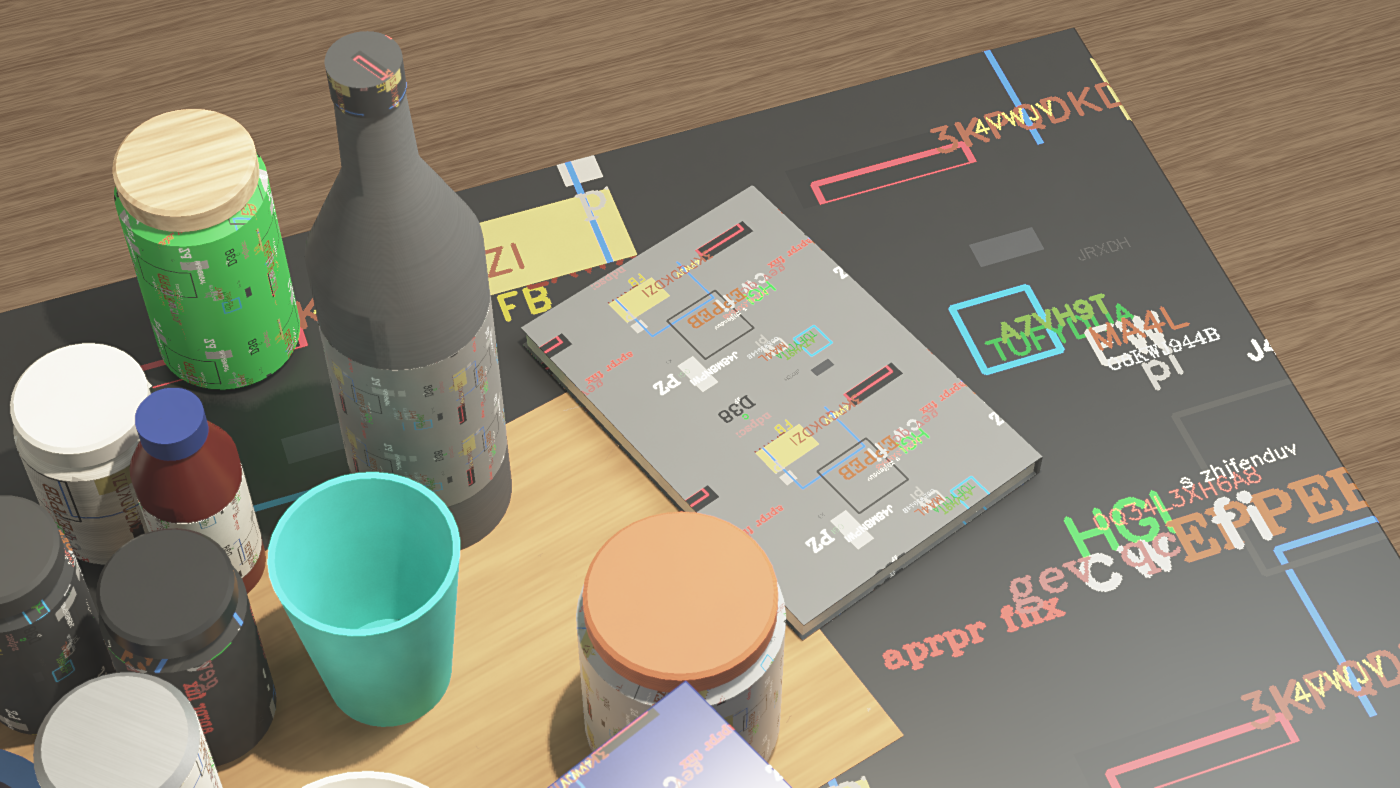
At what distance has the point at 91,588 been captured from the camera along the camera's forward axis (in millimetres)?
1146

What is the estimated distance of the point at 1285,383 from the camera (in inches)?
47.86

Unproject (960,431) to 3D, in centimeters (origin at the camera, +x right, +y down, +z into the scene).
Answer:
(12.7, 1.8, 118.0)

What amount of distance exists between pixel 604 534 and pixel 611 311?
125 mm

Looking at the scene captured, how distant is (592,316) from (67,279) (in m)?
1.07

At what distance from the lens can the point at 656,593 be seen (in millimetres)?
1010

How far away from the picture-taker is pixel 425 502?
1.06 m

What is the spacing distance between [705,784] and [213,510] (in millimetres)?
334

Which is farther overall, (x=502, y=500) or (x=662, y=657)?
(x=502, y=500)

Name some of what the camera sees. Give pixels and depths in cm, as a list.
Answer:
- jar [190,633]: 100.2 cm
- bottle [194,479]: 106.5 cm

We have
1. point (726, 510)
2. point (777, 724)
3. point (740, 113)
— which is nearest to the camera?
point (777, 724)

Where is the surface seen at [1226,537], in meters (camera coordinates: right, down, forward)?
(0.253, 0.069, 1.162)

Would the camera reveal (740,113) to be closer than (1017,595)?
No

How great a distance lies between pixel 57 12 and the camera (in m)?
2.35

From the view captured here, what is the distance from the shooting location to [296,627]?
103.7cm

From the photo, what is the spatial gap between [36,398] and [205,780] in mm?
215

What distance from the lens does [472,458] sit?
1.11 meters

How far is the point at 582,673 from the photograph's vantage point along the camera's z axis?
1.04m
